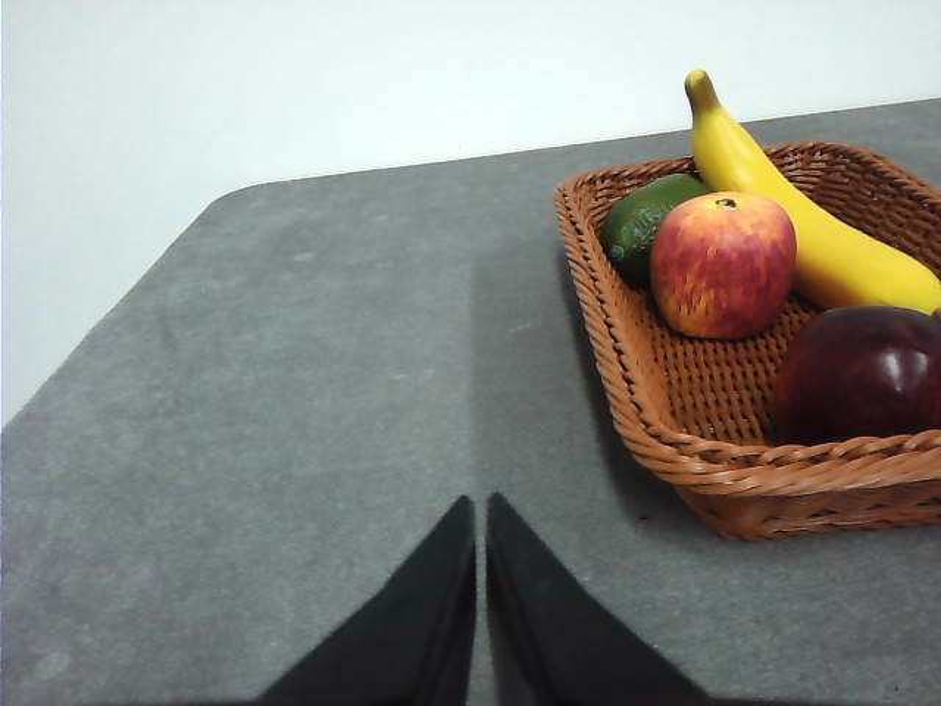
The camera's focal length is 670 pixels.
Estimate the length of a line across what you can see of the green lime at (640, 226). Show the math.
Physical span ≈ 6.7 cm
Opposite edges: (616, 265), (675, 173)
Span in the image = √((675 - 616)² + (265 - 173)²) = 109 px
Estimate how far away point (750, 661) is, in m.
0.21
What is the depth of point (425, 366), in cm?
37.7
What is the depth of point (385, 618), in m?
0.08
